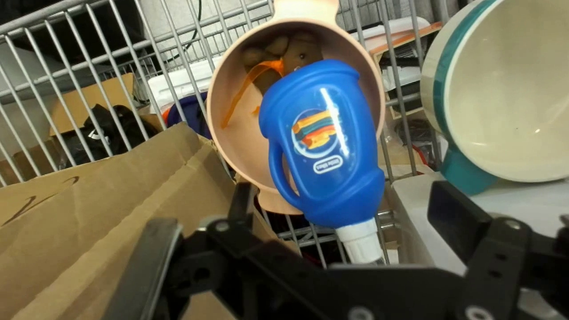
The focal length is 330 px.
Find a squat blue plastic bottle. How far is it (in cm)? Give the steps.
Position in the image: (317, 126)
Edge pixels: (303, 67), (346, 250)
Apparent size = √((346 − 303)² + (250 − 67)²) = 188 px
Real size ≈ 11.7 cm
Distance = focal length × real size ÷ apparent size = 330 × 11.7 ÷ 188 = 20.5 cm
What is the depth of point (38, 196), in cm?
23.4
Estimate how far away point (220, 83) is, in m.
0.225
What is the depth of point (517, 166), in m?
0.228
